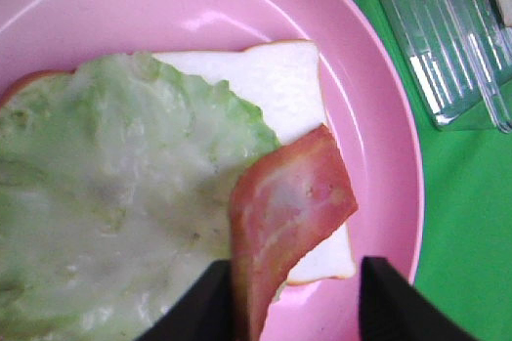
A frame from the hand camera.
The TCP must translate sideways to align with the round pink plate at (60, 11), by 8.2 centimeters left.
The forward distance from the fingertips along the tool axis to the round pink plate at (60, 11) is 7.9 centimeters.
